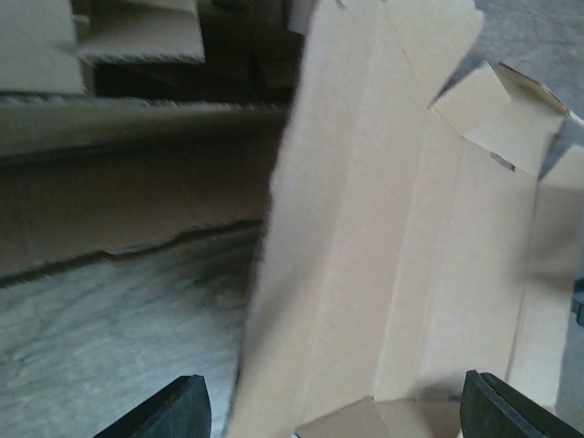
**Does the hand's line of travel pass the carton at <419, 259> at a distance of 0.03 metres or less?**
No.

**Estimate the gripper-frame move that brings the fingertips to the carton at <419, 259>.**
Right by 0.054 metres, down by 0.042 metres, forward by 0.160 metres.

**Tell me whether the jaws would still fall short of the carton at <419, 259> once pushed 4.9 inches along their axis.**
Yes.

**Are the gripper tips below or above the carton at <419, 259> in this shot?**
Below.

